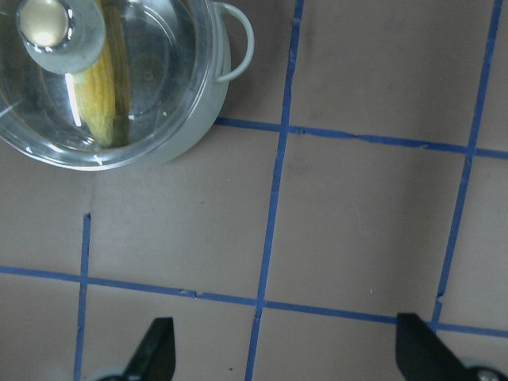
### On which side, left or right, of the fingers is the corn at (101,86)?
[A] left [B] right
A

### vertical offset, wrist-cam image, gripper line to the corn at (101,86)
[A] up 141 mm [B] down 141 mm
A

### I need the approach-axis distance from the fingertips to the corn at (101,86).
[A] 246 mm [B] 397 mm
A

